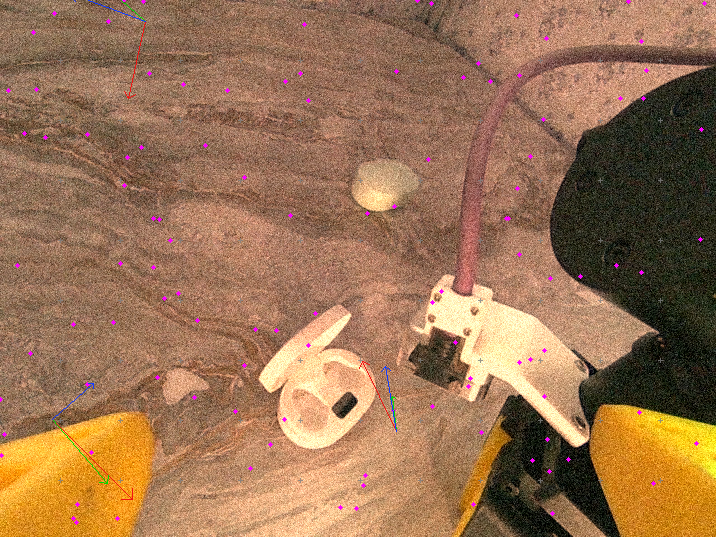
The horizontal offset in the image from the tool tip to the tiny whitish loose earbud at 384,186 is 0.012 m to the right.
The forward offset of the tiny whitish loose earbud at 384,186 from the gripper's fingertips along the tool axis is 0.279 m.
